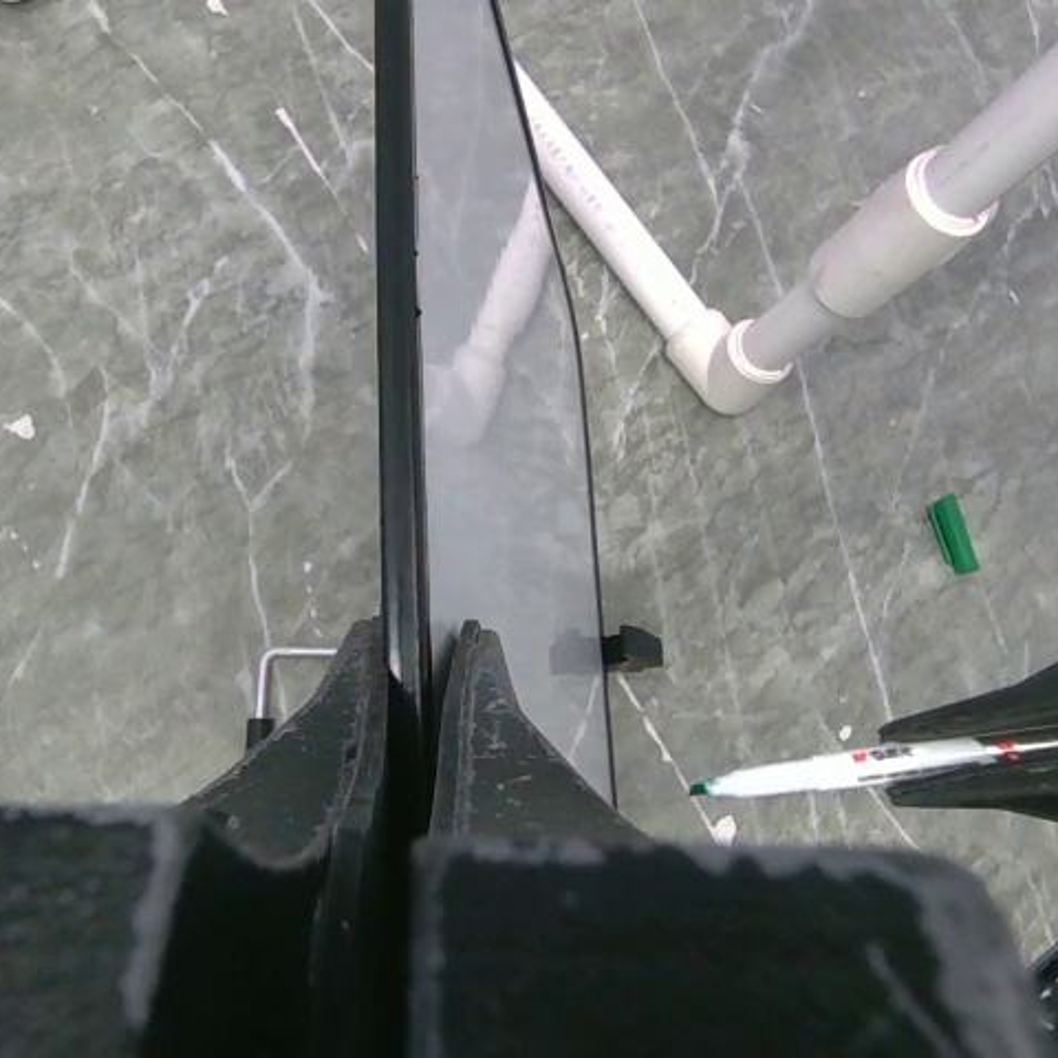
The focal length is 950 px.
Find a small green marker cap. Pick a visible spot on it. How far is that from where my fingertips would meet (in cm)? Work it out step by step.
Where the fingertips would meet: pixel (436, 647), depth: about 14.9 cm
Small green marker cap: pixel (948, 523), depth: about 48.9 cm
Ahead = object depth - fingertip depth = 48.9 - 14.9 = 34.0 cm
Right of the fingertips: about 25.0 cm
Down from the fingertips: about -2.3 cm
Straight-line distance = sqrt(ahead^2 + right^2 + down^2) = sqrt(34.0^2 + 25.0^2 + (-2.3)^2) = 42.3 cm
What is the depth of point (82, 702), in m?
0.38
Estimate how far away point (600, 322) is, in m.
0.49
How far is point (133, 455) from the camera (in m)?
0.42
